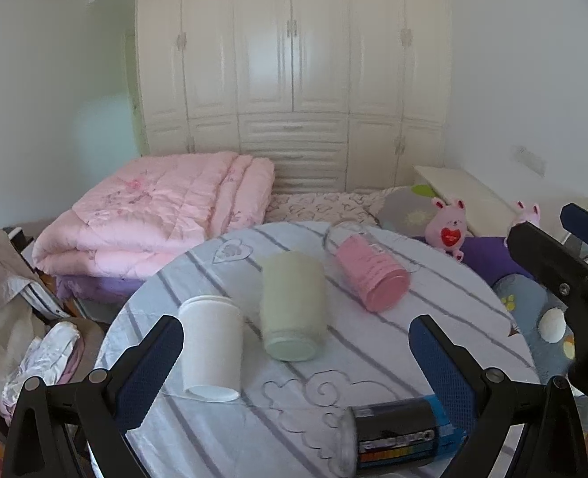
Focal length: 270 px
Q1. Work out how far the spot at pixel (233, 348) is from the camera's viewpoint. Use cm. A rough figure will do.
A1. 24 cm

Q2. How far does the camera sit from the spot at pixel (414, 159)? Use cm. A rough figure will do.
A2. 190 cm

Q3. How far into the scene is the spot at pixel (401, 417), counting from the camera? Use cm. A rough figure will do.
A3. 16 cm

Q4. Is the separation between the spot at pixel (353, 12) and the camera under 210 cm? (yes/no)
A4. Yes

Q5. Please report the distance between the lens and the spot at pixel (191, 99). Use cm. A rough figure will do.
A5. 174 cm

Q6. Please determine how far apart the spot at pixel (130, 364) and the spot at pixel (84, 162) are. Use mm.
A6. 3090 mm

